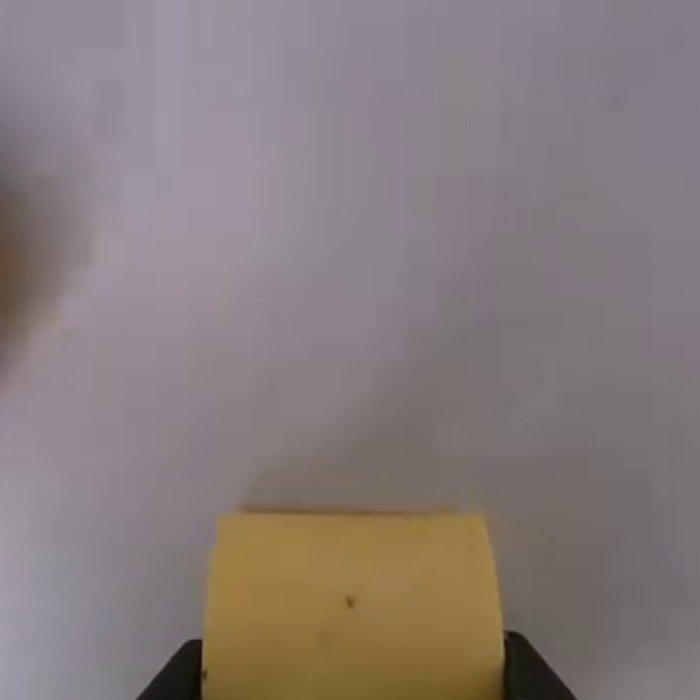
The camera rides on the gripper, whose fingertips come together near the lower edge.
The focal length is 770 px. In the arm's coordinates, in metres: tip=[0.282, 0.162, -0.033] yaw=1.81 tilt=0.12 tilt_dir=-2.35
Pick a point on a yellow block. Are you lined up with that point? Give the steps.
Yellow block: at (352, 627)
Going straight down, the gripper lands at: (350, 679)
Error right in the picture: about 0.001 m
Error up in the picture: about 0.016 m
Picture right, in the arm's axes = (cos(yaw), sin(yaw)) = (cos(1.81), sin(1.81)) = (-0.237, 0.972)
Picture up, in the arm's axes = (-sin(yaw), cos(yaw)) = (-0.972, -0.237)
Move = error right * picture right + error up * picture up = 0.001 * (-0.237, 0.972) + 0.016 * (-0.972, -0.237) = (-0.016, -0.003) m
Target = tip + move = (0.282, 0.162) + (-0.016, -0.003) = (0.266, 0.159) m
Distance to move = sqrt((-0.016)^2 + (-0.003)^2) = 0.016 m
Lined up (within 0.02 m)? 0.016 < 0.02, so yes
